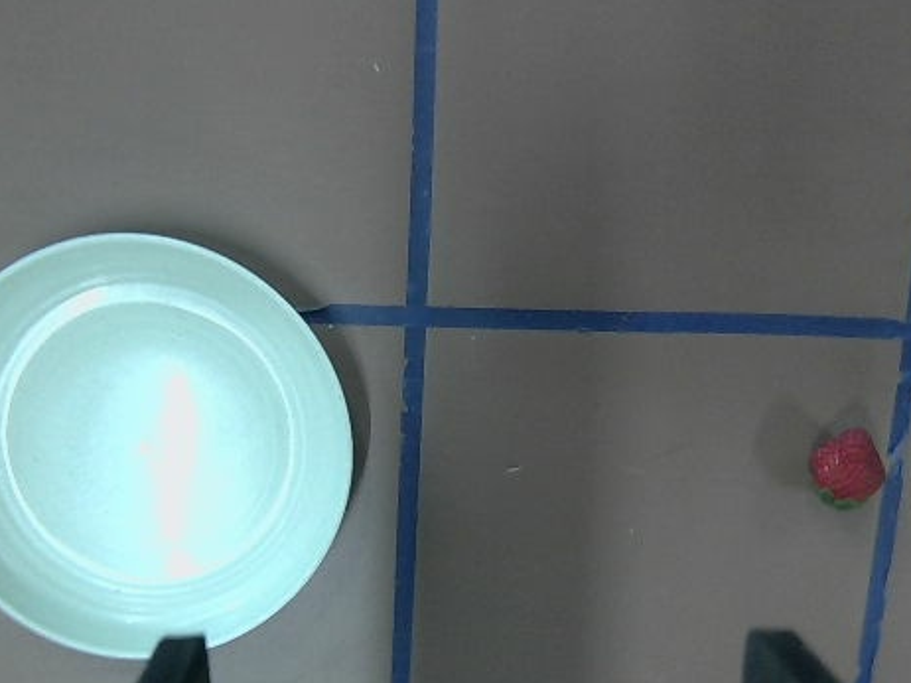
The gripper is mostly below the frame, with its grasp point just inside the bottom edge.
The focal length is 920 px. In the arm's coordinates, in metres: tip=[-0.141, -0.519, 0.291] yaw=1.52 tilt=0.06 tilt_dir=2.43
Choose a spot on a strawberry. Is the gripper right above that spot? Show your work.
Strawberry: pixel (846, 464)
Going straight down, the gripper lands at: (425, 414)
Error right in the picture ≈ 0.196 m
Error up in the picture ≈ -0.025 m
Picture right, in the arm's axes = (cos(yaw), sin(yaw)) = (cos(1.52), sin(1.52)) = (0.051, 0.999)
Picture up, in the arm's axes = (-sin(yaw), cos(yaw)) = (-0.999, 0.051)
Move = error right × picture right + error up × picture up = 0.196 × (0.051, 0.999) + (-0.025) × (-0.999, 0.051) = (0.035, 0.195) m
Goal = tip + move = (-0.141, -0.519) + (0.035, 0.195) = (-0.106, -0.324) m
Length of the move = √(0.035² + 0.195²) = 0.198 m
Lined up (within 0.02 m)? 0.198 ≥ 0.02, so no
